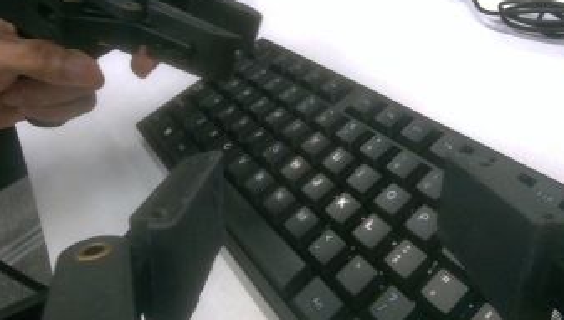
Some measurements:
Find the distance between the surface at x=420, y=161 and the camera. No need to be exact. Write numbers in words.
eighteen centimetres
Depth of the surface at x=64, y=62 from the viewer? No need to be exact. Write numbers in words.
eighteen centimetres
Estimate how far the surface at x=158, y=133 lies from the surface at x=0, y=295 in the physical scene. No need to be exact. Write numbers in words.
one hundred sixteen centimetres
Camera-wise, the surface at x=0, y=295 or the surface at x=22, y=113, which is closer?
the surface at x=22, y=113
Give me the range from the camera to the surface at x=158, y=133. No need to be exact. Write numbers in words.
twenty-six centimetres
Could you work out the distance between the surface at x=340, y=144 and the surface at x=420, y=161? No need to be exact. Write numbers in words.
five centimetres
